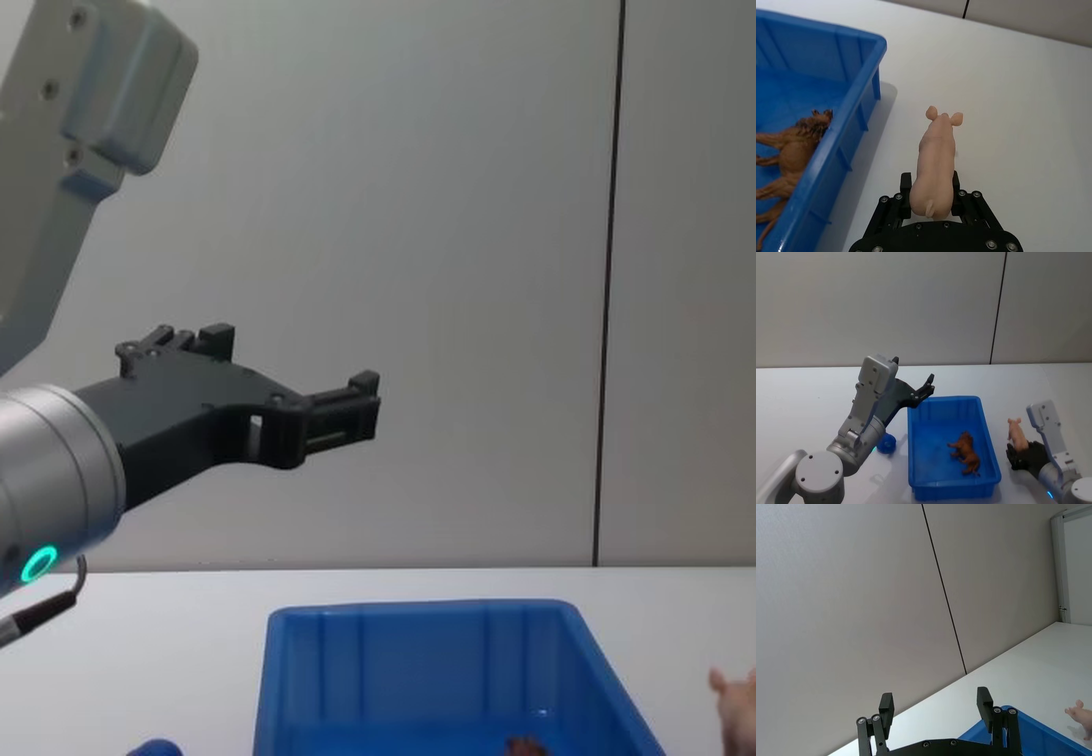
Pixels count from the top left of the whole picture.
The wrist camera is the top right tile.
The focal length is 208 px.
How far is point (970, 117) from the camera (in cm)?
25.4
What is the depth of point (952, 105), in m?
0.26
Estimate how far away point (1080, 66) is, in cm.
34.4
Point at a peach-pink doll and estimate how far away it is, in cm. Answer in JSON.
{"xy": [934, 163], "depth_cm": 14.9}
